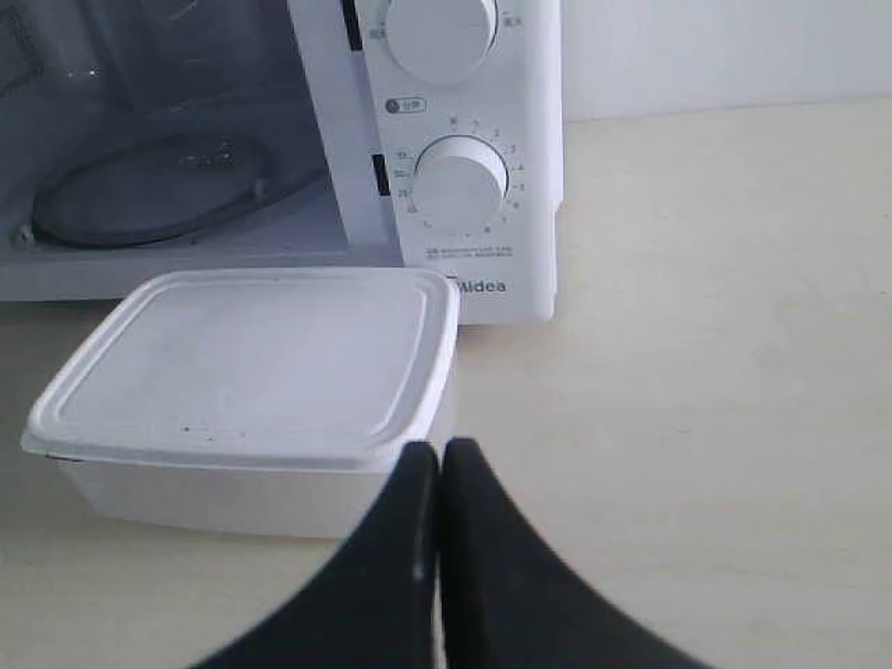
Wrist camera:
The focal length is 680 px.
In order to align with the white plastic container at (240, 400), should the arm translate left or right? Left, as far as I can tell.
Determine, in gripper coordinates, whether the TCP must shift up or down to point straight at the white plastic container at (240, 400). You'd move down.
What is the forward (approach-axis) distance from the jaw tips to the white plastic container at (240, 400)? Roughly 0.168 meters ahead of the tips.
